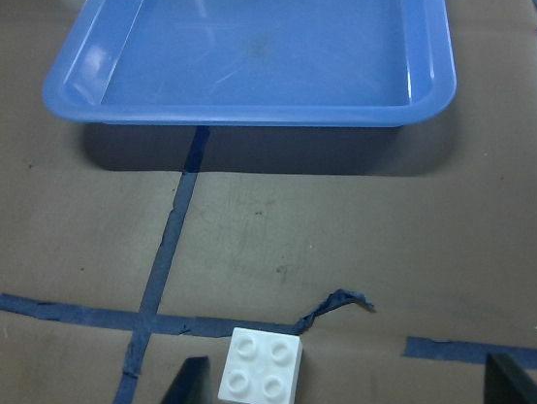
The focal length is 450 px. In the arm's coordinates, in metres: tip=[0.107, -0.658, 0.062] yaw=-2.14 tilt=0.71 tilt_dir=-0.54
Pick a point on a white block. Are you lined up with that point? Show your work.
White block: pixel (262, 369)
Where the gripper would land if lowered straight down: (343, 400)
Offset right in the image ≈ -0.036 m
Offset up in the image ≈ 0.011 m
Image right, in the arm's axes = (cos(yaw), sin(yaw)) = (cos(-2.14), sin(-2.14)) = (-0.539, -0.842)
Image up, in the arm's axes = (-sin(yaw), cos(yaw)) = (0.842, -0.539)
Move = offset right · image right + offset up · image up = -0.036 · (-0.539, -0.842) + 0.011 · (0.842, -0.539) = (0.029, 0.024) m
Target = tip + move = (0.107, -0.658) + (0.029, 0.024) = (0.136, -0.634) m
Distance to move = √(0.029² + 0.024²) = 0.038 m
Lined up (within 0.02 m)? 0.038 ≥ 0.02, so no
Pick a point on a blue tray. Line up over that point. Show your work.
Blue tray: pixel (167, 48)
Where the gripper would land if lowered straight down: (343, 400)
Offset right in the image ≈ -0.121 m
Offset up in the image ≈ 0.256 m
Image right, in the arm's axes = (cos(yaw), sin(yaw)) = (cos(-2.14), sin(-2.14)) = (-0.539, -0.842)
Image up, in the arm's axes = (-sin(yaw), cos(yaw)) = (0.842, -0.539)
Move = offset right · image right + offset up · image up = -0.121 · (-0.539, -0.842) + 0.256 · (0.842, -0.539) = (0.281, -0.036) m
Target = tip + move = (0.107, -0.658) + (0.281, -0.036) = (0.388, -0.694) m
Distance to move = √(0.281² + (-0.036)²) = 0.283 m
Already lined up (within 0.02 m)? 0.283 ≥ 0.02, so no
